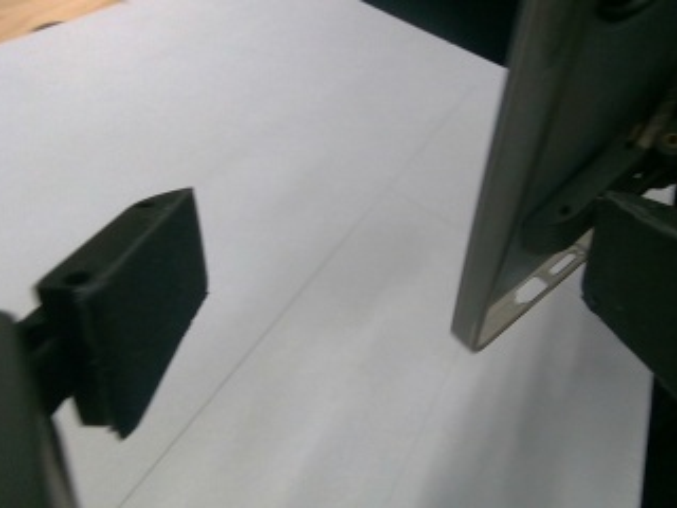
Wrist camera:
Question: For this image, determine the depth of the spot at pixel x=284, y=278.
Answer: About 0.262 m.

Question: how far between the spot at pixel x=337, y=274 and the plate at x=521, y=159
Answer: About 0.172 m.

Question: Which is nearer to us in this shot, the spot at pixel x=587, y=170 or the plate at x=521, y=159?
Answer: The plate at x=521, y=159.

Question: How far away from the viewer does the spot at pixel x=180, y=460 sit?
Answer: About 0.197 m.

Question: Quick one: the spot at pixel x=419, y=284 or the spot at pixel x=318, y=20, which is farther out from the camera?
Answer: The spot at pixel x=318, y=20.

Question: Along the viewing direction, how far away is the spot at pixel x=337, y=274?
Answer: About 0.270 m.

